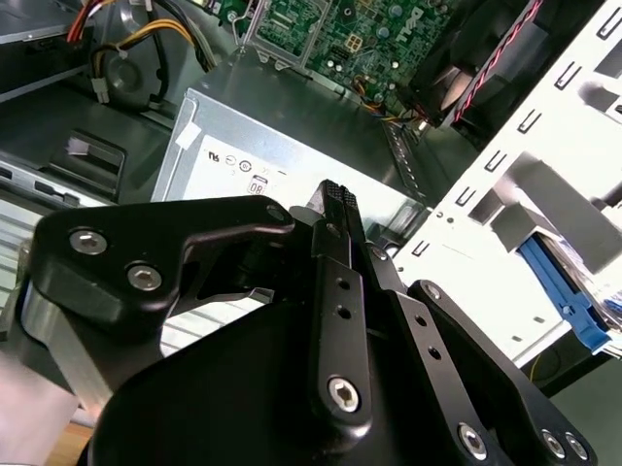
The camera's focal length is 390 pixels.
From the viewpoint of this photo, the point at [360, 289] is 95 mm away.
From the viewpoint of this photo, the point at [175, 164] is 208 mm away.
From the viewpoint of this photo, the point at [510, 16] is 185 mm away.
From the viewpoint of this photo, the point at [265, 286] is 112 mm away.
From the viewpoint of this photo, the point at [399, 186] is 220 mm away.
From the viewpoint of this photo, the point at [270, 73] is 274 mm away.
